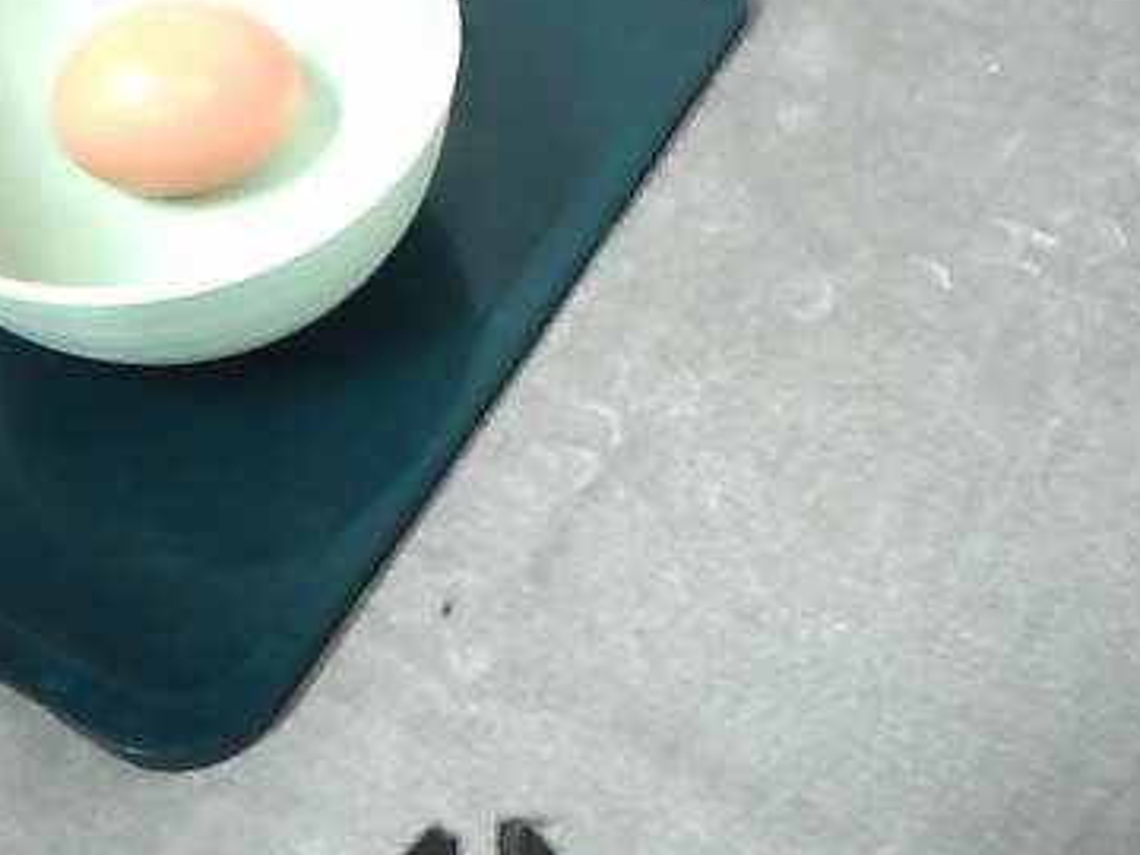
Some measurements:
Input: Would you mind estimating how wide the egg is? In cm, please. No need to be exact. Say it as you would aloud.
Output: Six centimetres.
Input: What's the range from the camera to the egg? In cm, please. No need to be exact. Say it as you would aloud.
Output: Thirty-three centimetres.
